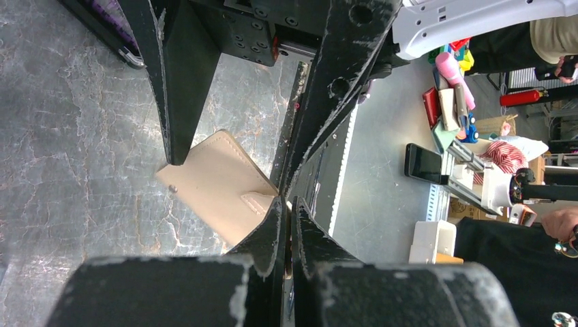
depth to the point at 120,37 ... 30 centimeters
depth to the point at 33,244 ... 28 centimeters
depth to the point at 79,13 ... 29 centimeters
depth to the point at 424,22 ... 39 centimeters
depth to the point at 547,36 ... 123 centimeters
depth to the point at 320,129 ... 14 centimeters
